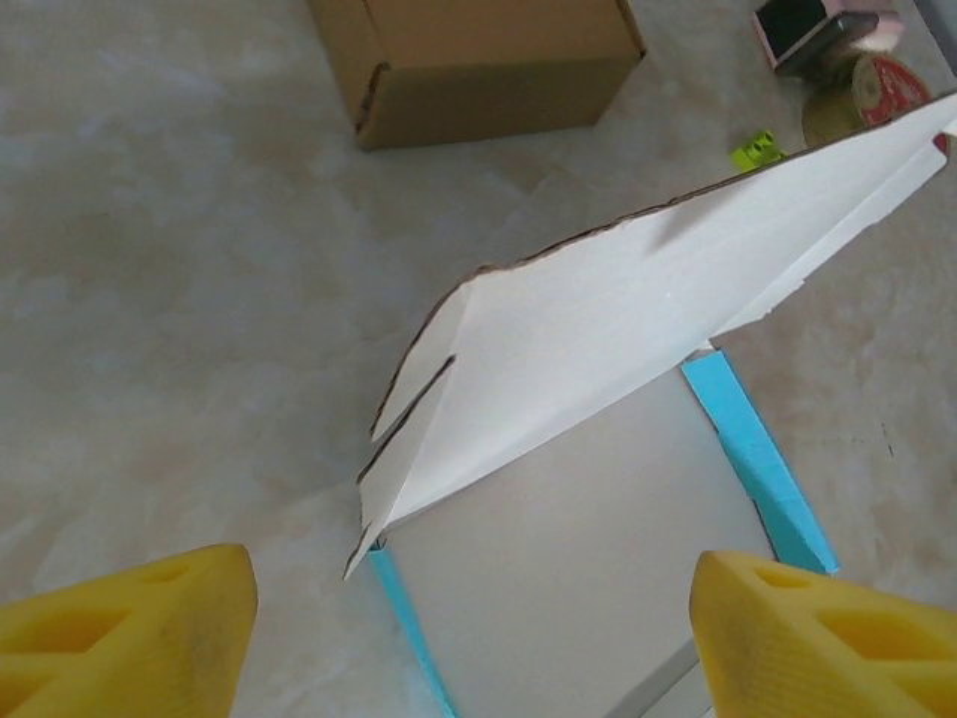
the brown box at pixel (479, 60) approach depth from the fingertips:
227 mm
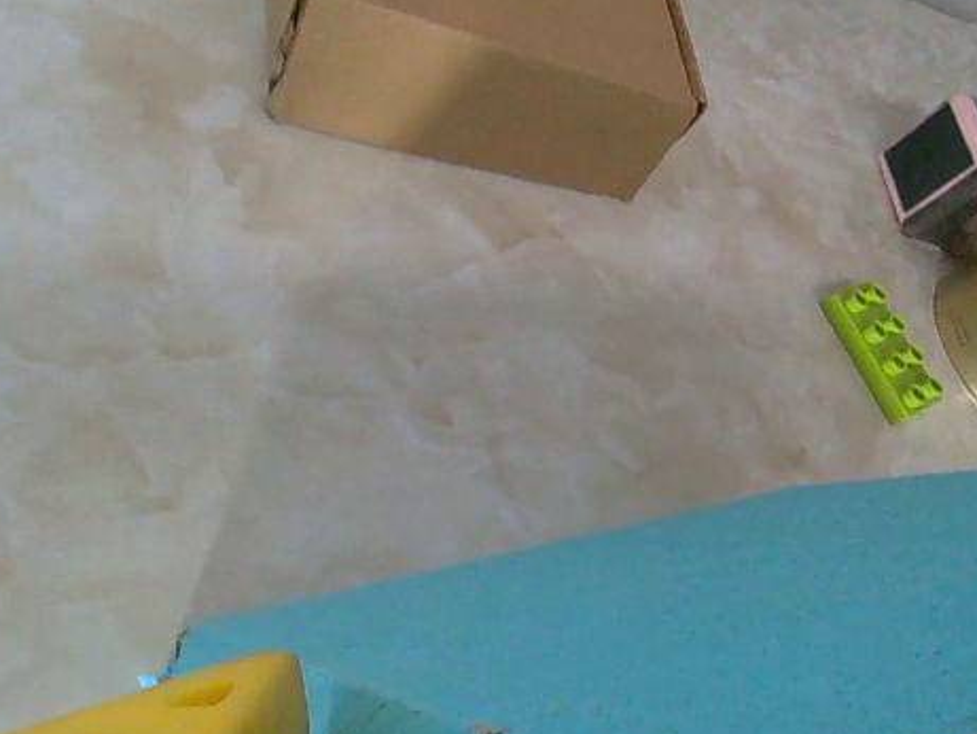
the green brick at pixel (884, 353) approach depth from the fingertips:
270 mm
